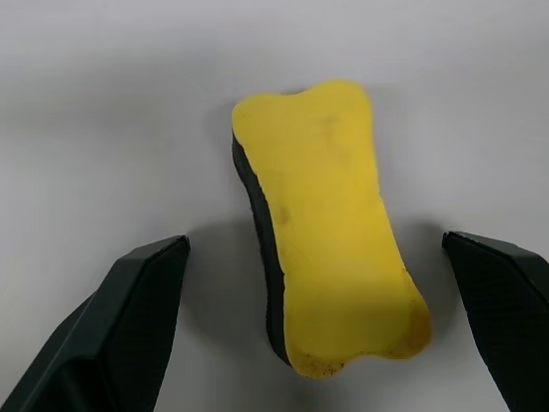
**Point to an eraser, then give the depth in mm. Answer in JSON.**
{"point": [325, 226], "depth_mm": 92}

